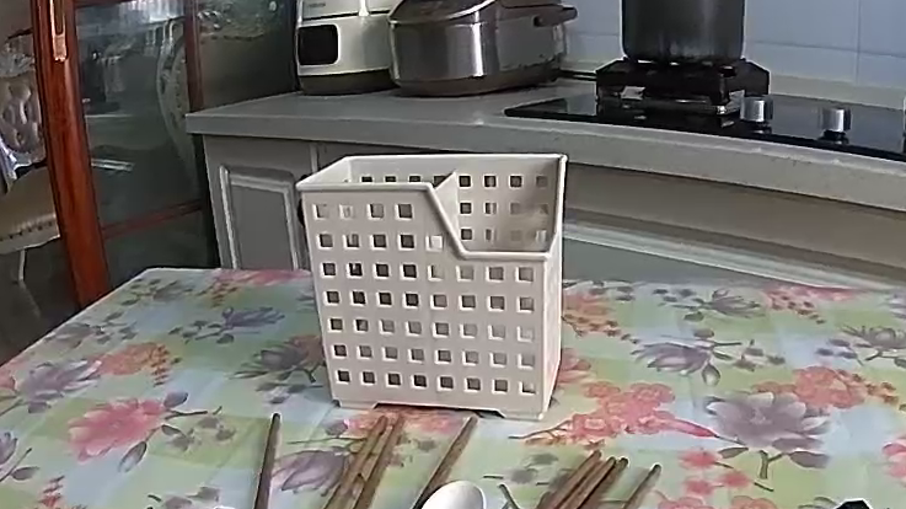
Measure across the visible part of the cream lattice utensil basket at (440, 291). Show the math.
True size ≈ 16.5 cm
Edge pixels: (430, 154), (430, 408)
Apparent size = 408 − 154 = 254 px
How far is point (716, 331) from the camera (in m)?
0.581
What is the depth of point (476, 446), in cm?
43.7
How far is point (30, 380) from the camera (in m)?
0.510
